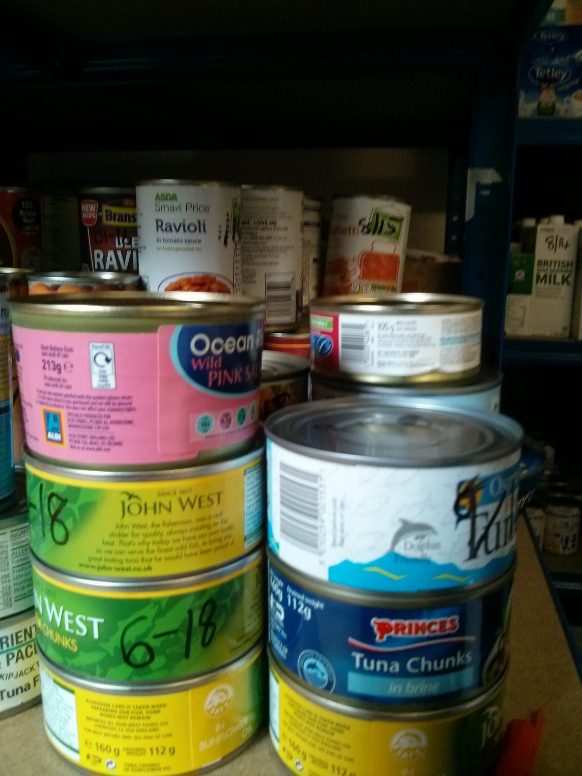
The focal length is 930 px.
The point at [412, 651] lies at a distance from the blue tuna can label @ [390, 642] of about 0.3 inches.
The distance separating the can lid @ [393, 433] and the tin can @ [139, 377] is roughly 3.9 inches.
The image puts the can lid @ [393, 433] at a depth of 13.6 inches.
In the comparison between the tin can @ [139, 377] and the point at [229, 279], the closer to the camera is the tin can @ [139, 377].
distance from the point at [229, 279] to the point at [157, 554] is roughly 6.7 inches
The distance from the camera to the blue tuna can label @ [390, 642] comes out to 11.8 inches.
